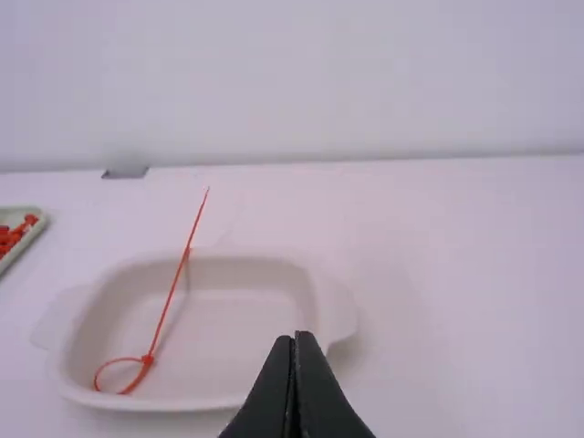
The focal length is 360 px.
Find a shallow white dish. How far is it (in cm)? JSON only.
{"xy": [240, 298], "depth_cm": 33.5}
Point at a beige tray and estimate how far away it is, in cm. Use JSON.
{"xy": [11, 214], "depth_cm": 44.6}
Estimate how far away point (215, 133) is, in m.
0.551
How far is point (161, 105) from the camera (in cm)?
52.4
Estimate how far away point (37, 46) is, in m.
0.475
